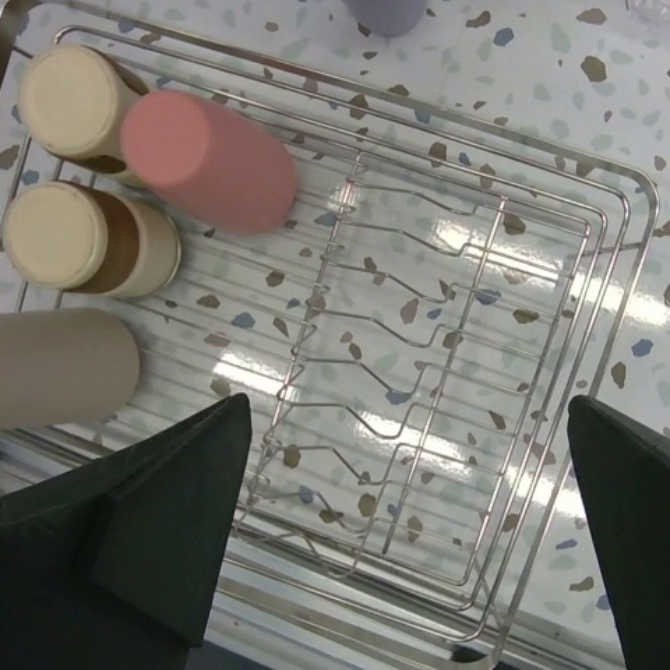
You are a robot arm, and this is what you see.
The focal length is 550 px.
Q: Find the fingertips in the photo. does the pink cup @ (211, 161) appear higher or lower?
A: Higher
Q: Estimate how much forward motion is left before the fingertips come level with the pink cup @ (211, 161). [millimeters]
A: 184
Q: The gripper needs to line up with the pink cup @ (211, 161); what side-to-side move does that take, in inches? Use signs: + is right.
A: -4.3
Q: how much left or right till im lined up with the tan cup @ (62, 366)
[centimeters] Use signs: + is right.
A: -21.7
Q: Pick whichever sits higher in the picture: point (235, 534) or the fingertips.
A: The fingertips
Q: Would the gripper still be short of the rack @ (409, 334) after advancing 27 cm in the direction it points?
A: No
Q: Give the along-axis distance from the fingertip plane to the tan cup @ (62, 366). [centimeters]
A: 12.3
